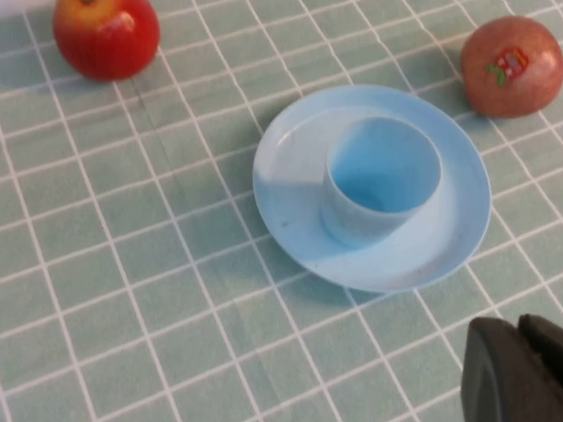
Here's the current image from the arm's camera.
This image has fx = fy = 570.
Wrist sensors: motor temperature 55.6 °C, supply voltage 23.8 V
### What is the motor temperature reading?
55.6 °C

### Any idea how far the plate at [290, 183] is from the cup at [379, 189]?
2.8 inches

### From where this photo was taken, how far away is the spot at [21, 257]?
17.0 inches

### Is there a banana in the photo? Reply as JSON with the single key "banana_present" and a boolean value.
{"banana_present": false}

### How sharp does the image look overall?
It looks slightly soft and blurry, though the main objects are still clear.

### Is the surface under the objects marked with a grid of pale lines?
Yes, it is.

